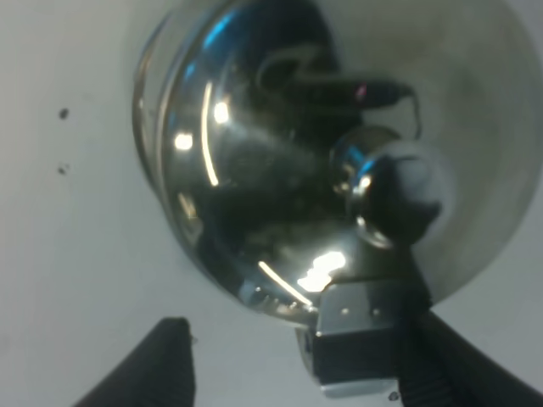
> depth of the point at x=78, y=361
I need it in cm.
I'd estimate 19.6 cm.
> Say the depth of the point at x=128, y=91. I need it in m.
Close to 0.179 m.
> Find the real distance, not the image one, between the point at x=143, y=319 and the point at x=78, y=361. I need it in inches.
I get 1.1 in.
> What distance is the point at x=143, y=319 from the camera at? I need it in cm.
19.9 cm, roughly.
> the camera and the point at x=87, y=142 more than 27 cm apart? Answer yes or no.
no
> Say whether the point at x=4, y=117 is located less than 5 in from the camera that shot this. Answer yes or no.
no
